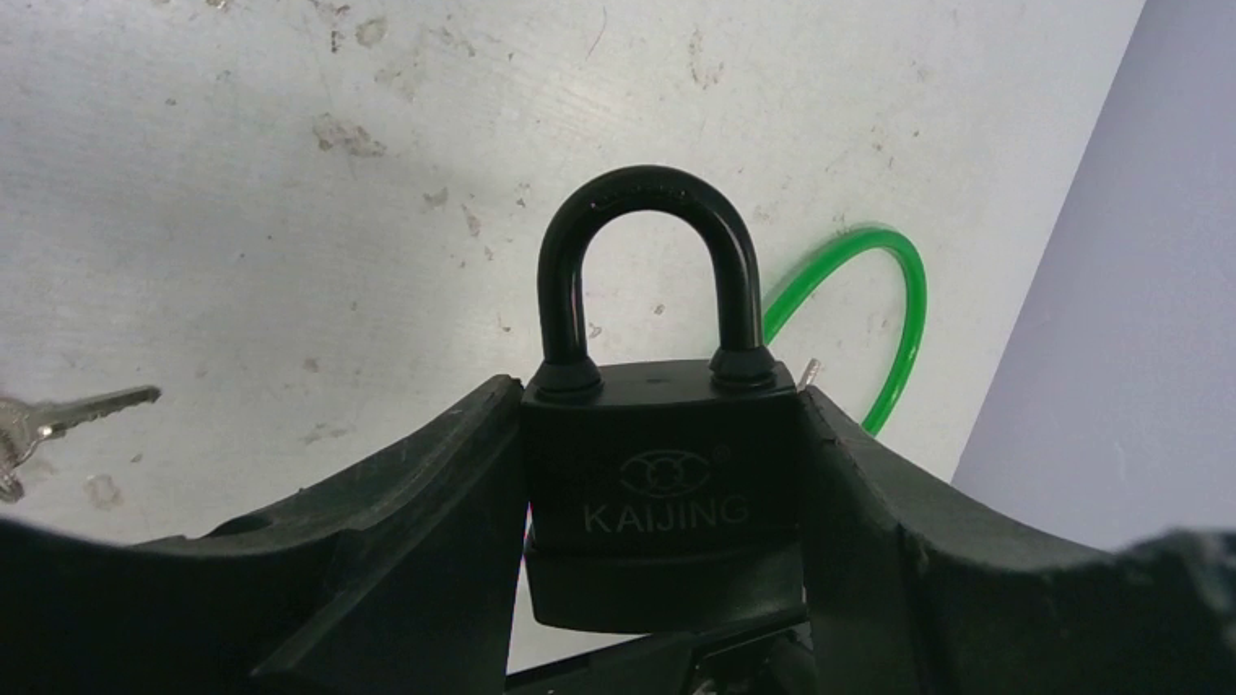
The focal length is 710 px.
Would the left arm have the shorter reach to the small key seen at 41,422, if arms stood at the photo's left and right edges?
Yes.
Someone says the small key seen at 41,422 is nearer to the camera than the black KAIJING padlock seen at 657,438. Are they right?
No.
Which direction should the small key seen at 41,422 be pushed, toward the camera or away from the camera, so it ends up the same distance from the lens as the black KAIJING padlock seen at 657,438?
Toward the camera.
